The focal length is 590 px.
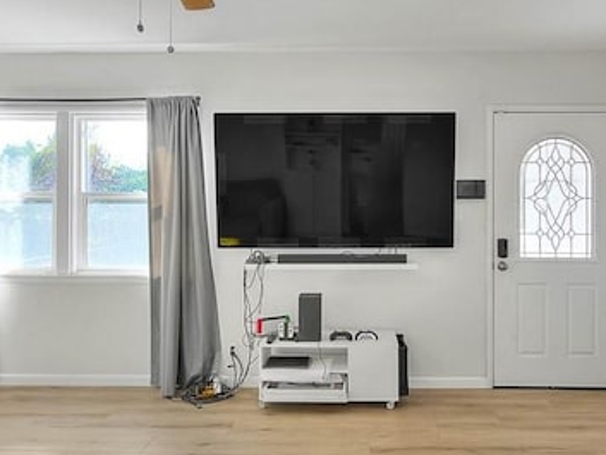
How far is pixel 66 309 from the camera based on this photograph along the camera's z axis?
15.1ft

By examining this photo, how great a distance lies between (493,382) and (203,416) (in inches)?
86.0

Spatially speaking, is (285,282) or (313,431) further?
(285,282)

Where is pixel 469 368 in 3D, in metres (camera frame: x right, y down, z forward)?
(1.28, 1.08, 4.47)

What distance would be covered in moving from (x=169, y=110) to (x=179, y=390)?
2083mm

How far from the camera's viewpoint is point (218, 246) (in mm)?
4516

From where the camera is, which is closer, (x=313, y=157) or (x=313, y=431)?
(x=313, y=431)

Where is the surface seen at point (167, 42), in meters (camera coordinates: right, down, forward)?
(-0.96, -1.32, 4.26)

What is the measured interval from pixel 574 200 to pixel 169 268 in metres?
3.08

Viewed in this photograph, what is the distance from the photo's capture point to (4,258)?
4662 mm

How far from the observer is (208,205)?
14.9 feet

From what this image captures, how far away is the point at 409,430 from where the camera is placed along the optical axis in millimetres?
3637

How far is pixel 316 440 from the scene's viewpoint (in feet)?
11.5

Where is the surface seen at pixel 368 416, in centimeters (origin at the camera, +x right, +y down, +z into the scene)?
(44, 126, 390)

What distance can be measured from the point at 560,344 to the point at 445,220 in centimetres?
129

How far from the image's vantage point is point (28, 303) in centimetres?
460

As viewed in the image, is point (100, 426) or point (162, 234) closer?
point (100, 426)

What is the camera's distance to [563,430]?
11.9ft

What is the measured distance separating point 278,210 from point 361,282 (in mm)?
837

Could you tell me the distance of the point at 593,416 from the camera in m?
3.85

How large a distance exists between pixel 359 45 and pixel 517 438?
2.85m
